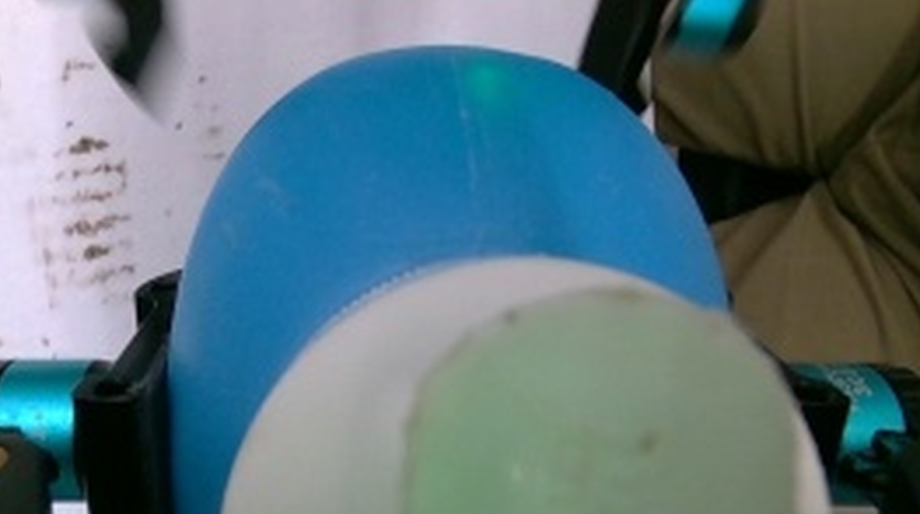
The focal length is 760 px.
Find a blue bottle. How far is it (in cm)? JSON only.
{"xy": [439, 236], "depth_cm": 7.6}
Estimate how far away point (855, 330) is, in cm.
43.1
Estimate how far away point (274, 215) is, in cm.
8.4
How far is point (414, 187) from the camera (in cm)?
8.0
